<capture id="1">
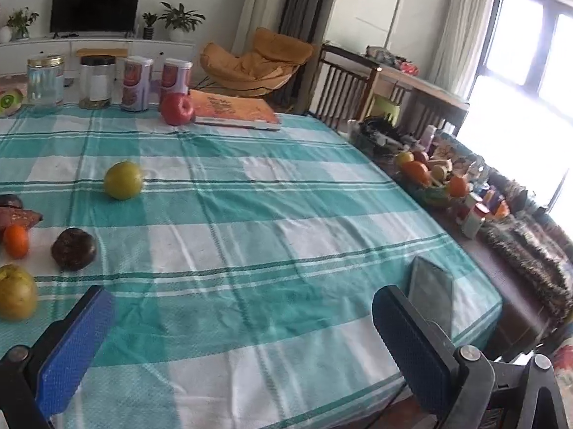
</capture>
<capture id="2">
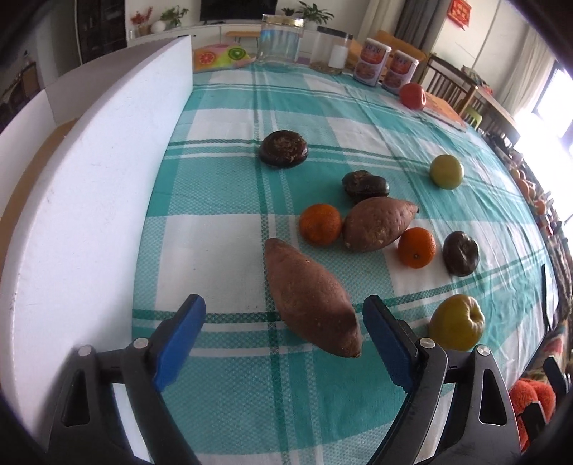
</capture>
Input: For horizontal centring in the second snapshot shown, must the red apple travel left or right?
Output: left
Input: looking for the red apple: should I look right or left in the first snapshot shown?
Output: left
